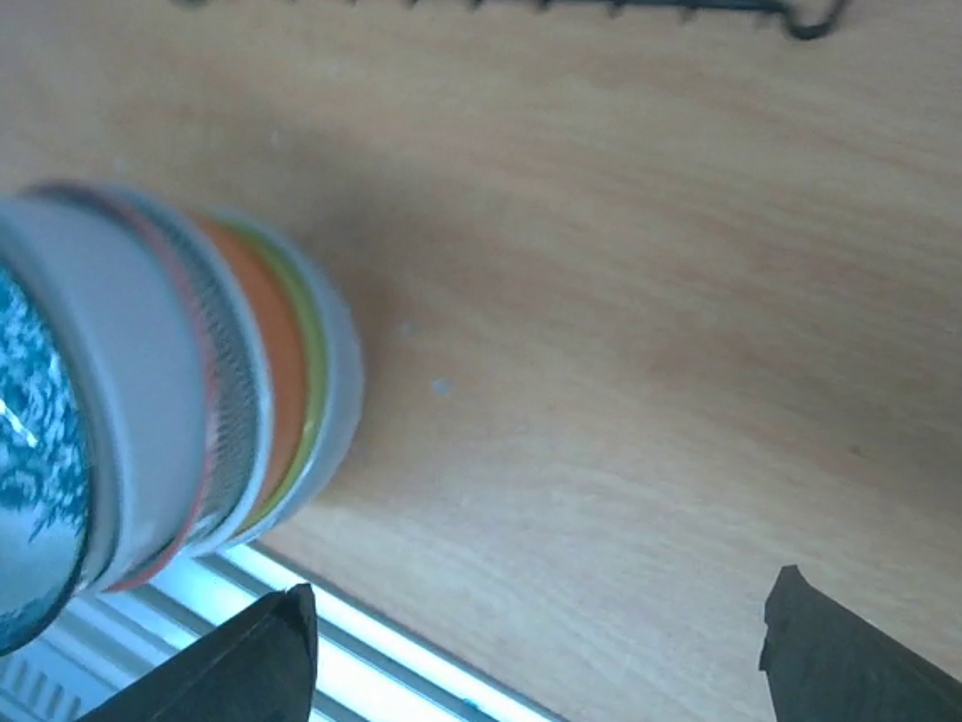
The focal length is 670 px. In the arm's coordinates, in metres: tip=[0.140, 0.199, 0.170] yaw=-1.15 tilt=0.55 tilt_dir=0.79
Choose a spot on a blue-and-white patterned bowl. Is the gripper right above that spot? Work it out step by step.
Blue-and-white patterned bowl: pixel (43, 436)
Spot straight below the gripper: (631, 502)
Offset right in the image: about -0.117 m
Offset up in the image: about 0.026 m
Image right, in the arm's axes = (cos(yaw), sin(yaw)) = (cos(-1.15), sin(-1.15)) = (0.408, -0.913)
Image up, in the arm's axes = (-sin(yaw), cos(yaw)) = (0.913, 0.408)
Move = offset right * image right + offset up * image up = -0.117 * (0.408, -0.913) + 0.026 * (0.913, 0.408) = (-0.024, 0.117) m
Target = tip + move = (0.140, 0.199) + (-0.024, 0.117) = (0.116, 0.316) m
Distance to move = sqrt((-0.024)^2 + 0.117^2) = 0.119 m
Lined up (within 0.02 m)? 0.119 >= 0.02, so no
